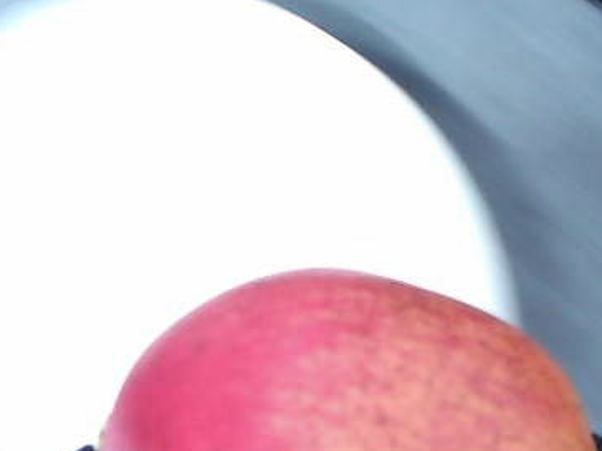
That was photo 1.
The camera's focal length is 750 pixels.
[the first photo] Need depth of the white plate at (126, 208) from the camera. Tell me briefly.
Its depth is about 24.4 cm.
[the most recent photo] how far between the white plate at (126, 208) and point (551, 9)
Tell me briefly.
It comes to 14.2 cm.
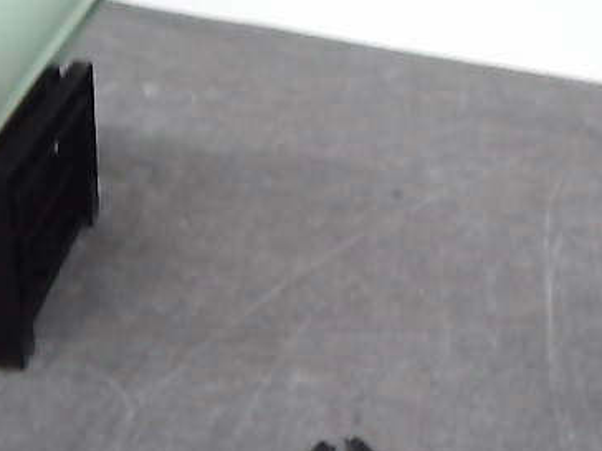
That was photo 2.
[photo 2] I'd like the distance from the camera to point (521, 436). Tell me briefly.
Close to 28.5 cm.
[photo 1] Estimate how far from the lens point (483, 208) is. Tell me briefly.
22.1 cm or so.
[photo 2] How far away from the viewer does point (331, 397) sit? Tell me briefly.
Point (331, 397) sits about 29.1 cm away.
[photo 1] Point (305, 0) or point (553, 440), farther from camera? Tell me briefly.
Point (305, 0), by depth.
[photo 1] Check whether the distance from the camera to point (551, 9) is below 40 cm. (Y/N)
Y
